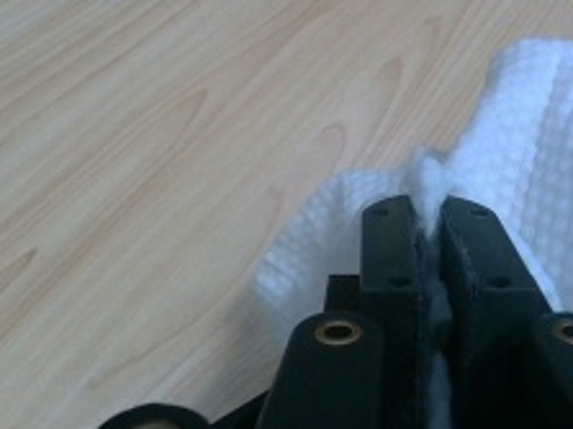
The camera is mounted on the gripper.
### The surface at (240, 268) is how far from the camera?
8.4 in

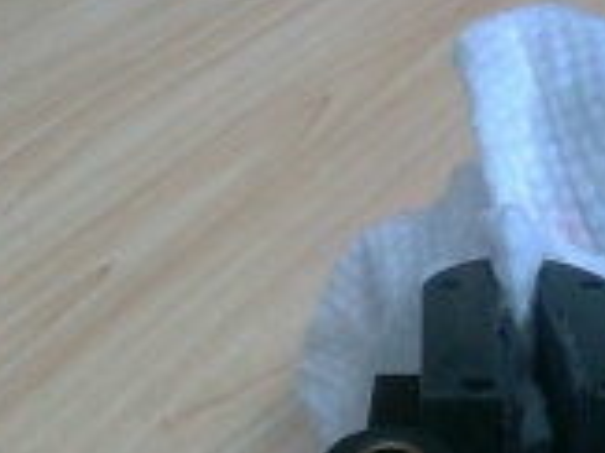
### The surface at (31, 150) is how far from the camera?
12.0 in

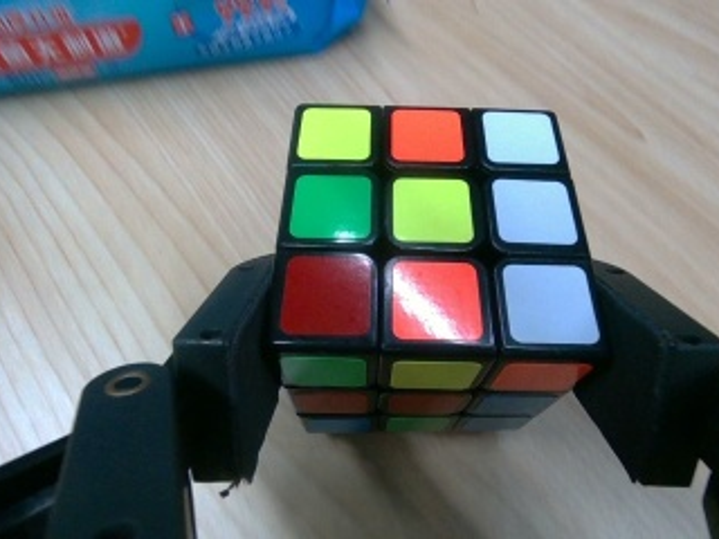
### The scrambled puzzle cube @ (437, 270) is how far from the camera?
2.8 in

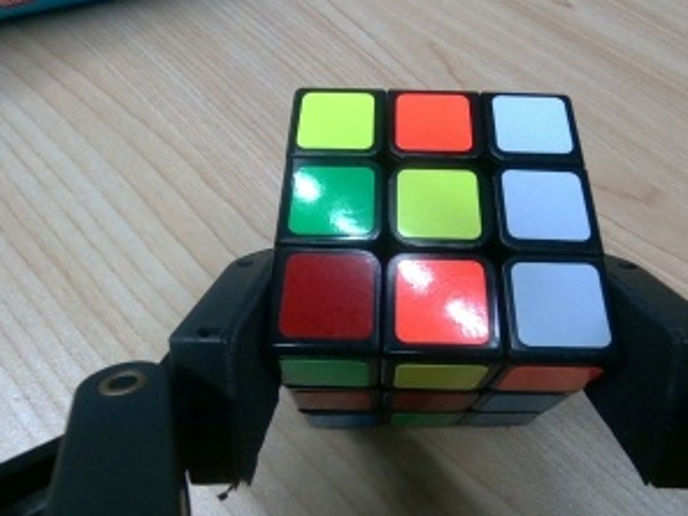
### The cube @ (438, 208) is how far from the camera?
3.0 in

